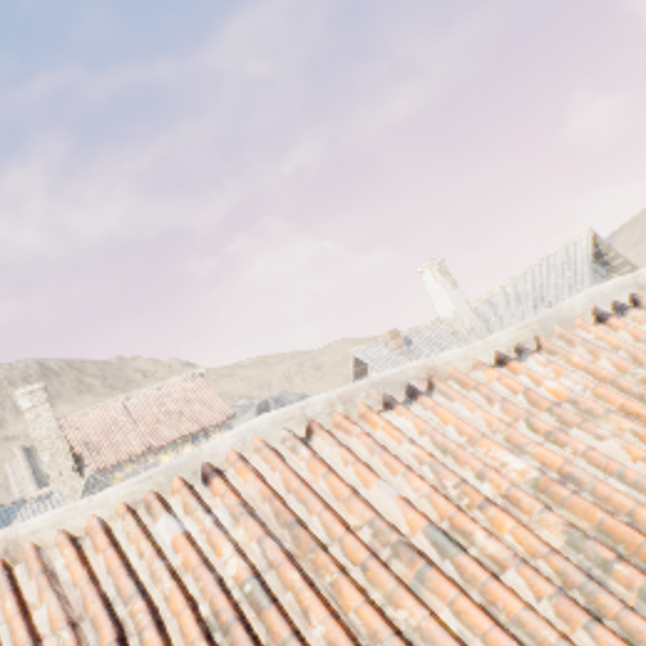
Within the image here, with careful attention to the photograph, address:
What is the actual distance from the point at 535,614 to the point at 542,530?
2.07 ft

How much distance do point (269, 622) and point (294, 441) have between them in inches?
53.4

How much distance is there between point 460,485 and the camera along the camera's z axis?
14.8 ft

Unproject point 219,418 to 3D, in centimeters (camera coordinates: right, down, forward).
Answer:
(-465, 436, 3440)

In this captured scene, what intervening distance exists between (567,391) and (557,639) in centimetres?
200

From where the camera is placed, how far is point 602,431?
487 centimetres

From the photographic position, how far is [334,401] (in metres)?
5.18

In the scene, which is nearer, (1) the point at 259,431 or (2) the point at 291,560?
(2) the point at 291,560

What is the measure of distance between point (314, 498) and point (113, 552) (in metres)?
1.15

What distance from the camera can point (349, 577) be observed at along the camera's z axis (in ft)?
12.9

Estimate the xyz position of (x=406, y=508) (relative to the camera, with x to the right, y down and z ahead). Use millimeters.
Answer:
(423, 1019, 4333)

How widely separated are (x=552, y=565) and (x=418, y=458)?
1.00m

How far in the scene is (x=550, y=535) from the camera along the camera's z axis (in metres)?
4.21

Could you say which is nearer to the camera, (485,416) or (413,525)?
(413,525)

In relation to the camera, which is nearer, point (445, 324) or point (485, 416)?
point (485, 416)

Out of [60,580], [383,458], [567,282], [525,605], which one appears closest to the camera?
[525,605]

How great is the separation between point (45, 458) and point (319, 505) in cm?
3154

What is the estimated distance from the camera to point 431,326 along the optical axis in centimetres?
3452

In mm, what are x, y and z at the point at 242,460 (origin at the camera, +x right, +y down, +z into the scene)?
(-502, 850, 4705)

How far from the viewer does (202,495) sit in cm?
454

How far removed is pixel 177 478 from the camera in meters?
4.60

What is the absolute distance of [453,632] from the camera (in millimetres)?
3673

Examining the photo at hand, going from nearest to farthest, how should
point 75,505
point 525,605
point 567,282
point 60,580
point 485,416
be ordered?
point 525,605 < point 60,580 < point 75,505 < point 485,416 < point 567,282
